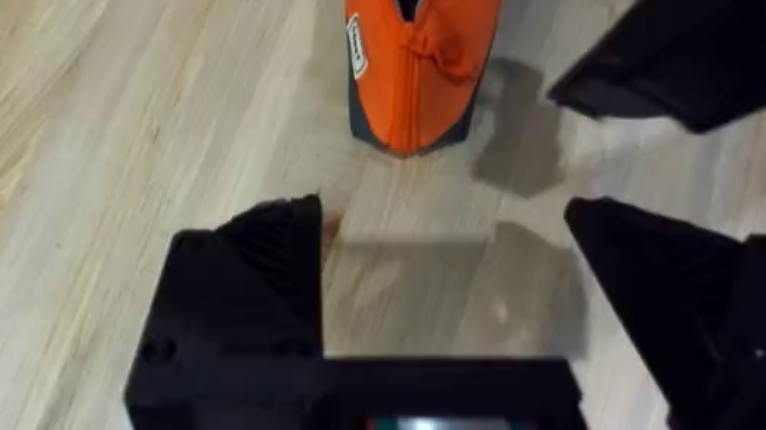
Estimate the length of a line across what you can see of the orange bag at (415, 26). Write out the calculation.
Actual span ≈ 8.6 cm
Opposite edges: (348, 26), (494, 26)
Span in pixels = 494 - 348 = 146 px
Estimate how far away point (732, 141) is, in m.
0.34
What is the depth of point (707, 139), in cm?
34.0
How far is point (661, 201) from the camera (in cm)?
33.5
